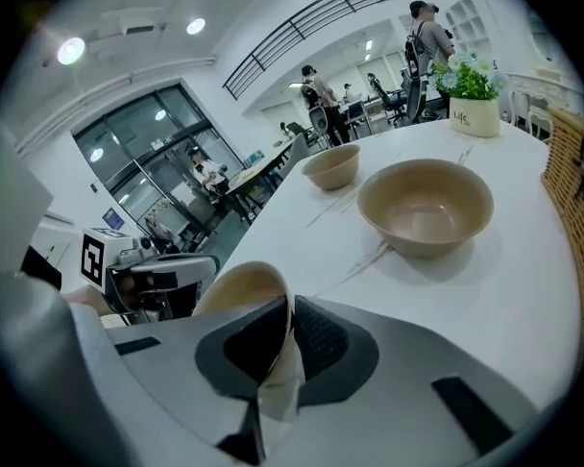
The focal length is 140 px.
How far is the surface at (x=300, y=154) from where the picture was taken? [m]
1.16
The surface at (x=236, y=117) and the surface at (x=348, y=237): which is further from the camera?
surface at (x=236, y=117)
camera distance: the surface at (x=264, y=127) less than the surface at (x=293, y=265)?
No
